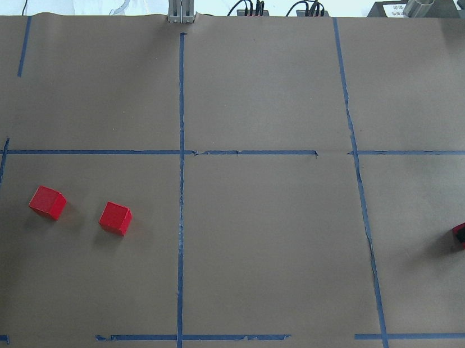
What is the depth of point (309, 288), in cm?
79.1
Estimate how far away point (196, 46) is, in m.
1.006
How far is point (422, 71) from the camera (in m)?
0.983
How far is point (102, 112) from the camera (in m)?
0.938
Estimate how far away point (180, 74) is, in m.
0.973
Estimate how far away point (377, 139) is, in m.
0.908
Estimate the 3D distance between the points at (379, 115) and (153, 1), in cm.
74.2
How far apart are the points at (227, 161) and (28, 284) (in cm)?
49.5
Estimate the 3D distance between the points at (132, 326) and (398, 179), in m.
0.657
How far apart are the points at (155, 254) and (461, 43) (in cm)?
95.5
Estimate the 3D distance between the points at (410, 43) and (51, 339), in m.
1.105
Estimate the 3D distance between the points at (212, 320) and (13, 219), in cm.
46.6
